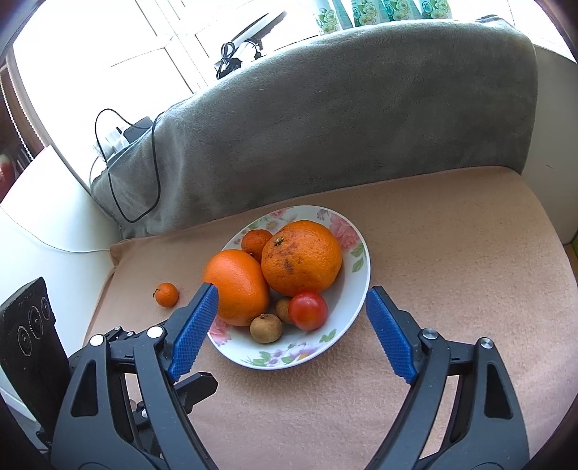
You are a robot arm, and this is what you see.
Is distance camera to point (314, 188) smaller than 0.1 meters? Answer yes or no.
No
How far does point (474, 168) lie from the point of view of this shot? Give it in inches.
7.8 inches
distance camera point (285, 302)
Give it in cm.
18.9 centimeters
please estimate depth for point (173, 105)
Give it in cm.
23.1 centimeters
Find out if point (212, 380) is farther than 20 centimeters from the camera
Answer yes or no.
No
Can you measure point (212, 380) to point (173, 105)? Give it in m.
0.303 meters
